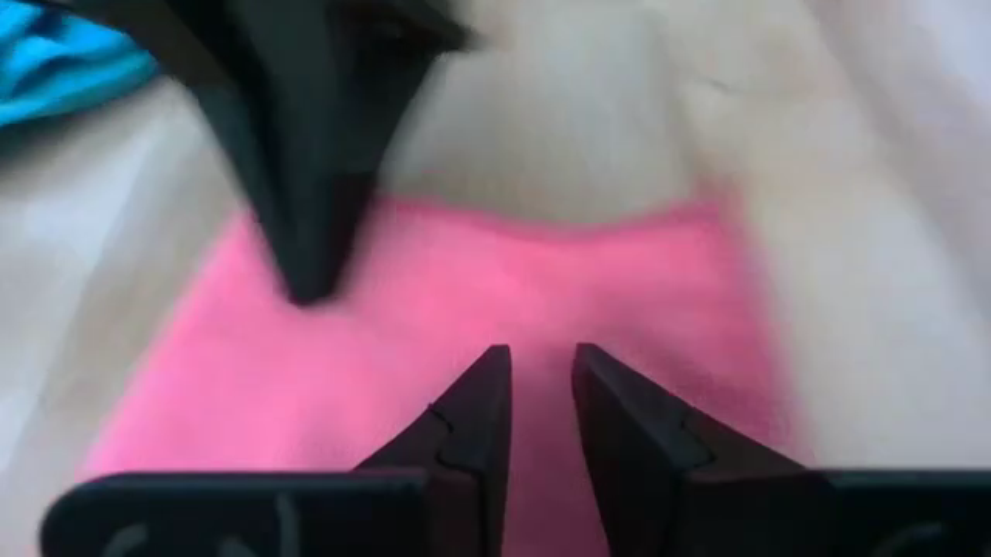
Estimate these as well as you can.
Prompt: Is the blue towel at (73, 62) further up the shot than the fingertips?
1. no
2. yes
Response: 2

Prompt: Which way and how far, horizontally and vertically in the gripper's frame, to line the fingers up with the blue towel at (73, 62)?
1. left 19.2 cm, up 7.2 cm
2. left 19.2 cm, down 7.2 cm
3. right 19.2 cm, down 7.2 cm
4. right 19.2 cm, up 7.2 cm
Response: 1

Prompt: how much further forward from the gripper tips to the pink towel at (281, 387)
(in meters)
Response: 0.013 m

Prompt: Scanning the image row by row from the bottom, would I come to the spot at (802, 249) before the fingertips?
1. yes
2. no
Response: 2

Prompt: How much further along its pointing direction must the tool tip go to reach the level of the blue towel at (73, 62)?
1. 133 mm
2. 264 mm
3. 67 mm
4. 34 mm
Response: 1

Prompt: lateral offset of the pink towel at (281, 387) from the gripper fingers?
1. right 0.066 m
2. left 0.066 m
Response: 2

